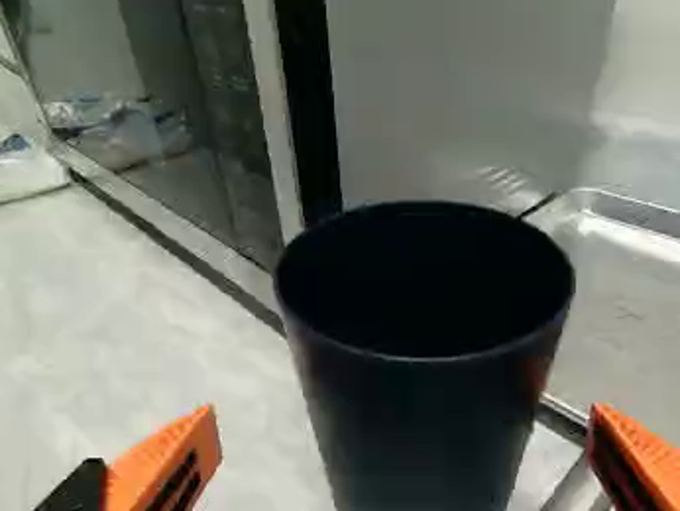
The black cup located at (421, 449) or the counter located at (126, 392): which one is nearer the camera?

the black cup

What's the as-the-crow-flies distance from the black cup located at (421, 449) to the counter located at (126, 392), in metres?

0.291 metres

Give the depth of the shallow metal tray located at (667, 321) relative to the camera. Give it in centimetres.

34.4 centimetres

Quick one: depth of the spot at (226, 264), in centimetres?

38.7 centimetres

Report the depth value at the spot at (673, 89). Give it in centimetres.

46.4 centimetres

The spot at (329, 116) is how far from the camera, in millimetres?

254 millimetres

